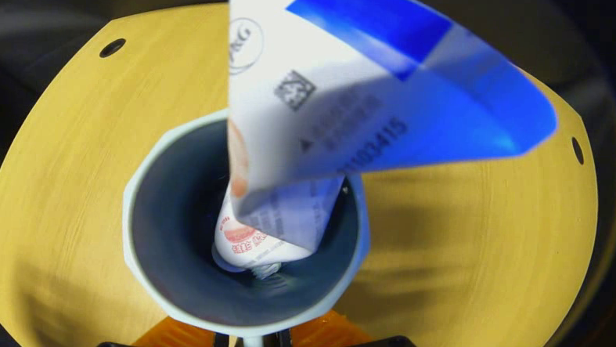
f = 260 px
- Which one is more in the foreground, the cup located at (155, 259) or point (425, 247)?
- the cup located at (155, 259)
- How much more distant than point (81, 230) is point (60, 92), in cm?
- about 7.1 cm
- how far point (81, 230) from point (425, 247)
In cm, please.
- about 34.8 cm
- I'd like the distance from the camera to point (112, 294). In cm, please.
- about 16.1 cm
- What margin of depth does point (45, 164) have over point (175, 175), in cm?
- about 12.1 cm
